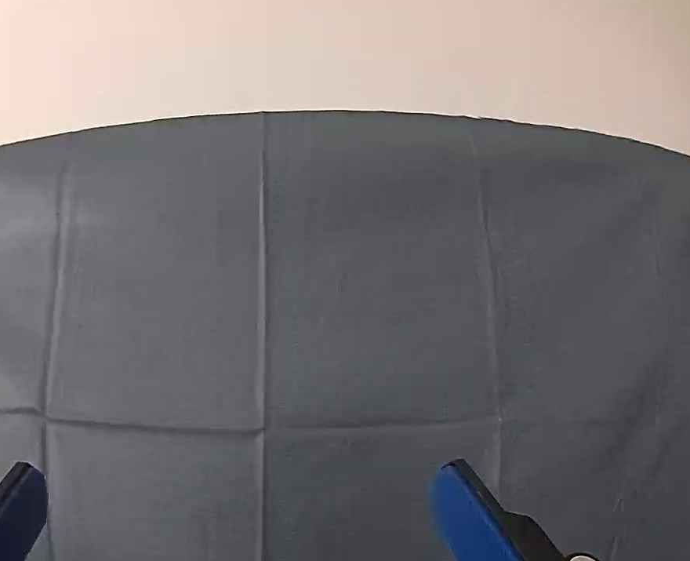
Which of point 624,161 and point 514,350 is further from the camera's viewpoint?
point 624,161

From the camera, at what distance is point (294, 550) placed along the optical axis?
1.195ft

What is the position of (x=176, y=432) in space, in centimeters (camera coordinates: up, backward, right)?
(-13.0, -37.9, -14.1)

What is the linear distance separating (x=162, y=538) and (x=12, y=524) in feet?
1.123

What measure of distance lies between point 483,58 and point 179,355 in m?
0.459

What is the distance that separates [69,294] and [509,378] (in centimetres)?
41.7

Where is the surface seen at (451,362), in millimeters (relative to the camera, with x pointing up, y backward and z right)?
(-69, -417, 95)

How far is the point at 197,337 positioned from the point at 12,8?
1.842 feet

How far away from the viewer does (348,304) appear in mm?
421

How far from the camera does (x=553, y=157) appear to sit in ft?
1.570

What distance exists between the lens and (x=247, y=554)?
0.359 m

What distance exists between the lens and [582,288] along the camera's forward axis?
44.7cm

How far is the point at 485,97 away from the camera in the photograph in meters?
0.488

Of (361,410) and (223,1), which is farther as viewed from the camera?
(223,1)

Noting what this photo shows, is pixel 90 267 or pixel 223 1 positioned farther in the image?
pixel 223 1

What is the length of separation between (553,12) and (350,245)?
17.94 inches

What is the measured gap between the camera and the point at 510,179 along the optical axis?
466 mm

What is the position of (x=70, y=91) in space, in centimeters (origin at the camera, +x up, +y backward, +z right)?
(22.6, -45.5, -29.6)

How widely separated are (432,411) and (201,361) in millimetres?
206

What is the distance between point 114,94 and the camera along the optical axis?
0.457 meters

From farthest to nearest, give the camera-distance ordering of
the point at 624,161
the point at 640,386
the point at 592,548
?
1. the point at 624,161
2. the point at 640,386
3. the point at 592,548

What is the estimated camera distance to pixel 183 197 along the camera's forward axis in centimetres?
43.2

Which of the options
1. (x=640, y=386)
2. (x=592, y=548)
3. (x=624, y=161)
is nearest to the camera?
(x=592, y=548)
